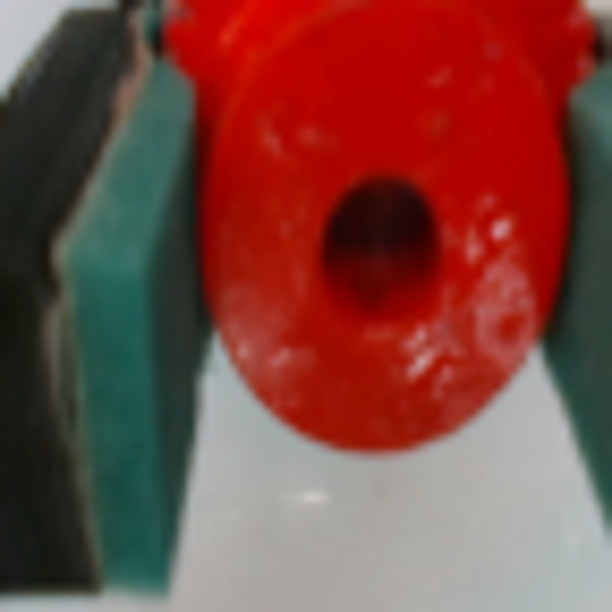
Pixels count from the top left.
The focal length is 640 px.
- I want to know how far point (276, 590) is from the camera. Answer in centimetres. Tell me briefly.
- Depth: 40.7 centimeters.
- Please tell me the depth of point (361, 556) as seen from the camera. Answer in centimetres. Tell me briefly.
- Around 39.8 centimeters.
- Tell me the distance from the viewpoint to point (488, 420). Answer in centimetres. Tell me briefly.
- 36.7 centimeters from the camera.
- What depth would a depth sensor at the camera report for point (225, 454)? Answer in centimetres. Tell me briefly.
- About 37.6 centimeters.
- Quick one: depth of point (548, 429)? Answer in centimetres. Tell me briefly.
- It's roughly 36.9 centimeters from the lens.
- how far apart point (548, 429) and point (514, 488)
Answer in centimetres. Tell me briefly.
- approx 4.5 centimeters
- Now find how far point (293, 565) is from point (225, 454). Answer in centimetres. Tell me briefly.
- The distance is about 9.4 centimeters.
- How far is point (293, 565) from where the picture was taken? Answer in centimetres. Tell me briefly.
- Roughly 40.1 centimeters from the viewpoint.
